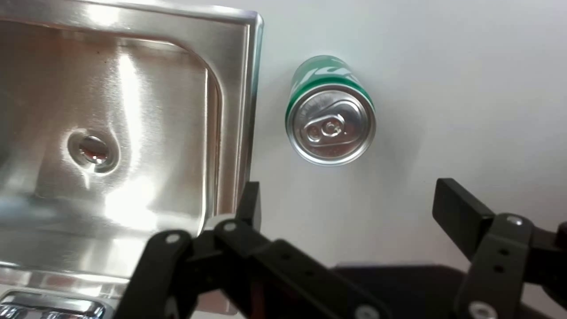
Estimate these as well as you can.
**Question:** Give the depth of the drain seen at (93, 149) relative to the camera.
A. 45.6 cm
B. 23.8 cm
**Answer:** A. 45.6 cm

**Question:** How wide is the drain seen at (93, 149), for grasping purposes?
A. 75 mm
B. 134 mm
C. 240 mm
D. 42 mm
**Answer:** D. 42 mm

